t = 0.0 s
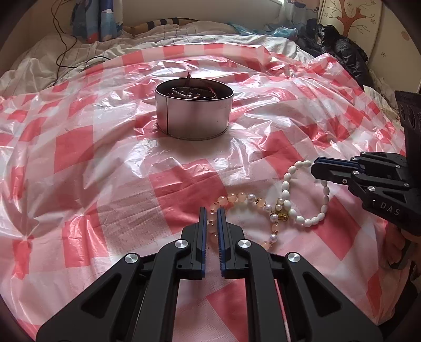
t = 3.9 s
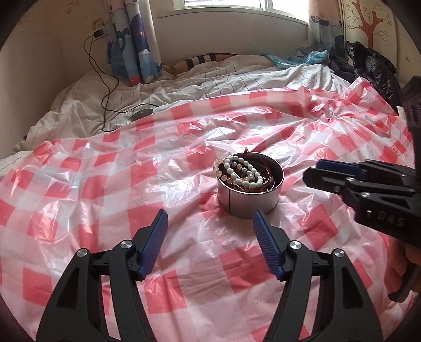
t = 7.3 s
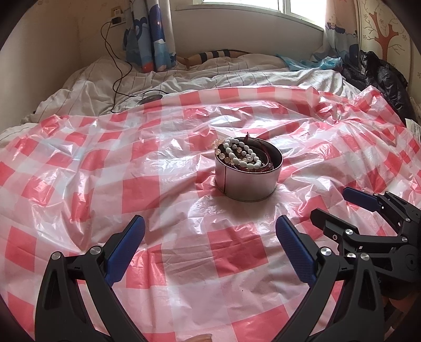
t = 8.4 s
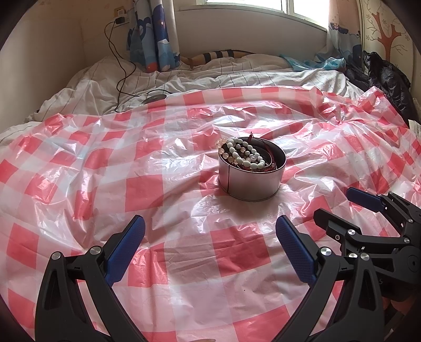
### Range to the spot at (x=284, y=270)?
0.140m

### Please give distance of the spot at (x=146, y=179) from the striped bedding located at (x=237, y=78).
0.564m

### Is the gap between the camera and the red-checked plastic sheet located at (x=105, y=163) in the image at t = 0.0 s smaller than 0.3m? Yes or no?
yes

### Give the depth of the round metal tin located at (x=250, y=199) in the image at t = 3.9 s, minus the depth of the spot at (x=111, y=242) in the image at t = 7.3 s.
0.129m

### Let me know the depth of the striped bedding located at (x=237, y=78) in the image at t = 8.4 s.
0.578m

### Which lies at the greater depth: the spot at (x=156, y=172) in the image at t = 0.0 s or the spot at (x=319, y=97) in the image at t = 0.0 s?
the spot at (x=319, y=97) in the image at t = 0.0 s

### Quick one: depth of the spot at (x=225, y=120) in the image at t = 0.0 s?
0.189m

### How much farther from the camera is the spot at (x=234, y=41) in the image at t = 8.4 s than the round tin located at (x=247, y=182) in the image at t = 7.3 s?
0.565m

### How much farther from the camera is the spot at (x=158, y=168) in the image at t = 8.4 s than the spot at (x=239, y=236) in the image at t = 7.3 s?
0.072m

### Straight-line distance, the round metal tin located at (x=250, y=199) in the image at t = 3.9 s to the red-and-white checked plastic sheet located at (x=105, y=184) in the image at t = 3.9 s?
0.264m

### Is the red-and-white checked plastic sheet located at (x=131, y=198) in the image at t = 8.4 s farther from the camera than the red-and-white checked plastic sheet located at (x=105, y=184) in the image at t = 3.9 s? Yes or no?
no

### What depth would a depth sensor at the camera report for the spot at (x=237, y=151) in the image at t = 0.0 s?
0.165m

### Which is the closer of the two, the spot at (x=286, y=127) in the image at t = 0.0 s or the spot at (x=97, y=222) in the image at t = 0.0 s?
the spot at (x=97, y=222) in the image at t = 0.0 s

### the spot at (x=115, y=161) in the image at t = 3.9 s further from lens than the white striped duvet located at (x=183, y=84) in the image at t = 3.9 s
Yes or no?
no

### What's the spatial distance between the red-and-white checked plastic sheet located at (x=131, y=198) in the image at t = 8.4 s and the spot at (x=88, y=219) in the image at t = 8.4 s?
0.085m

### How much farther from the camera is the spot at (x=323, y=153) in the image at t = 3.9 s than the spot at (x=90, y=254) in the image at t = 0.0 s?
0.172m

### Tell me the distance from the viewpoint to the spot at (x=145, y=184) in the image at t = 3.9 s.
0.255m

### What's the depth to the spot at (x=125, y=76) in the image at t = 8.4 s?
0.568m

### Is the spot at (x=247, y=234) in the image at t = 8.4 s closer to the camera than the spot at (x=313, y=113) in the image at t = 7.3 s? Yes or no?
yes

